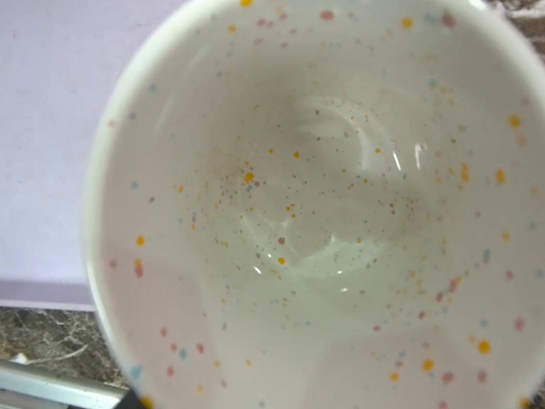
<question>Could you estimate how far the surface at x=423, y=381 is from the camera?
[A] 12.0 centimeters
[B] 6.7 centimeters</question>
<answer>[B]</answer>
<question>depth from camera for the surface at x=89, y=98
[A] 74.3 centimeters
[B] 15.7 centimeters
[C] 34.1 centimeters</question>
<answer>[B]</answer>
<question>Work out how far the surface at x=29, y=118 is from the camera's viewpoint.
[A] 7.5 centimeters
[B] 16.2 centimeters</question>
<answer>[B]</answer>
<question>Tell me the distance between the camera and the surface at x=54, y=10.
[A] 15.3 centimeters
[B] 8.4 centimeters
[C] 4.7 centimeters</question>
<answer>[A]</answer>
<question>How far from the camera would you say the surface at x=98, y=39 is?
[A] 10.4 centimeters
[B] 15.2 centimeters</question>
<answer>[B]</answer>
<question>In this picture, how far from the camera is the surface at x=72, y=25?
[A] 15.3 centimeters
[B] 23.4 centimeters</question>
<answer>[A]</answer>
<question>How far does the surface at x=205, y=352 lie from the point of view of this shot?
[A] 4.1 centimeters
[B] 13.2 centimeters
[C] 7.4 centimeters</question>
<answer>[C]</answer>
